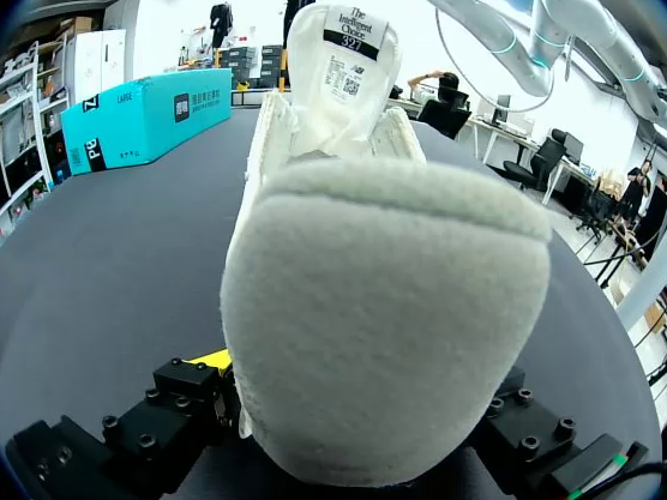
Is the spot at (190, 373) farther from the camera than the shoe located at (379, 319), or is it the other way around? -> spot at (190, 373)
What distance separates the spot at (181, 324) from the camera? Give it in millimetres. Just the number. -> 133
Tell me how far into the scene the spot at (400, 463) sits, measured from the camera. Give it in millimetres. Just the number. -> 49
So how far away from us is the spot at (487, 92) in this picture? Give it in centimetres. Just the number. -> 238.8
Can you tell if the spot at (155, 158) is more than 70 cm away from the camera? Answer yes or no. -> no
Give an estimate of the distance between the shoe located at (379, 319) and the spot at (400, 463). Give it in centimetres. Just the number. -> 4.8
